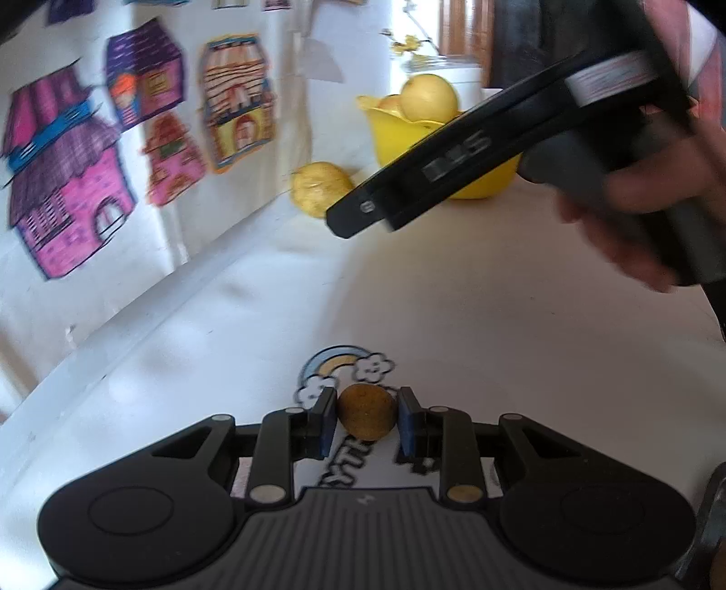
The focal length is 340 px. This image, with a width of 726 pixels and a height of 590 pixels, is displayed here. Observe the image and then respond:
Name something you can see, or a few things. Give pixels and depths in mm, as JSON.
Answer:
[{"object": "yellow bowl", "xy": [394, 135], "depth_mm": 305}, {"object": "speckled yellow fruit", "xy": [319, 187], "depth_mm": 293}, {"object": "pale yellow round fruit", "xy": [429, 98], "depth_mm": 250}, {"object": "small round brown fruit", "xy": [367, 417], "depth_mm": 140}, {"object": "rainbow sticker", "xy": [344, 372], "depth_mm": 189}]

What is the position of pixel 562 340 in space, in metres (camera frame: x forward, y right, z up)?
(0.205, 0.136, -0.018)

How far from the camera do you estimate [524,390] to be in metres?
0.178

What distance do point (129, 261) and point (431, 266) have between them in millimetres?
221

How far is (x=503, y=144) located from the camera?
9.9 cm

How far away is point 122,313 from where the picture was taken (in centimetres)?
17.8

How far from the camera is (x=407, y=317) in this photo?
0.731ft

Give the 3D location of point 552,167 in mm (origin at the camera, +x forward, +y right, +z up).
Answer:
(135, 91, 72)

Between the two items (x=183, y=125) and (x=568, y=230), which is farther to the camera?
(x=568, y=230)

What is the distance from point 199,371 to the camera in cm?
18.5

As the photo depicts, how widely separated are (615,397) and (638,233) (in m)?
0.105

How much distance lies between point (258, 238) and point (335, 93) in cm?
19.0

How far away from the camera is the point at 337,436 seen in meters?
0.158

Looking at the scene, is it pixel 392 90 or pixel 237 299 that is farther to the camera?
pixel 392 90

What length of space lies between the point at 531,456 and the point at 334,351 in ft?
0.474

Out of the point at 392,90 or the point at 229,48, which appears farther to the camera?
the point at 392,90

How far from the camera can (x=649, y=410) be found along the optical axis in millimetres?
157

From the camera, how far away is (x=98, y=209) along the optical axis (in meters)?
0.139
